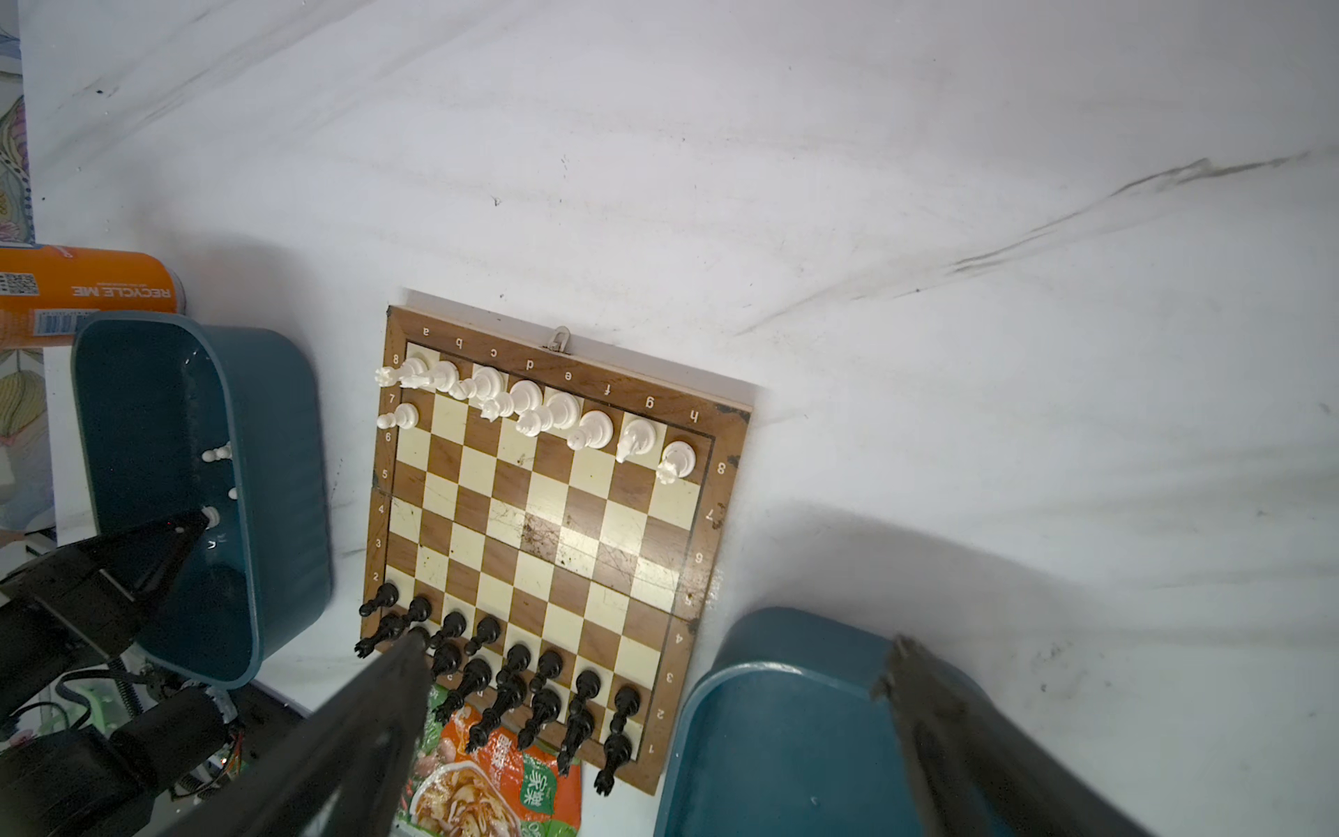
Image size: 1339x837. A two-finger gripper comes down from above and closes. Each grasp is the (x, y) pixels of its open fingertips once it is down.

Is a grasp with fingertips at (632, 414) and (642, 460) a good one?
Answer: Yes

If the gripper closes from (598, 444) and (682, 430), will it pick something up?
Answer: No

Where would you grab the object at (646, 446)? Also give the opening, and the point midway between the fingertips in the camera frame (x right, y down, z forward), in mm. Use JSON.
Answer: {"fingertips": [[628, 473], [651, 400]], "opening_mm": 41, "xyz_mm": [-8, 21, 254]}

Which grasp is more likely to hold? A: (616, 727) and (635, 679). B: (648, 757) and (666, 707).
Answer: A

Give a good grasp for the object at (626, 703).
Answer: [[605, 690], [646, 717]]

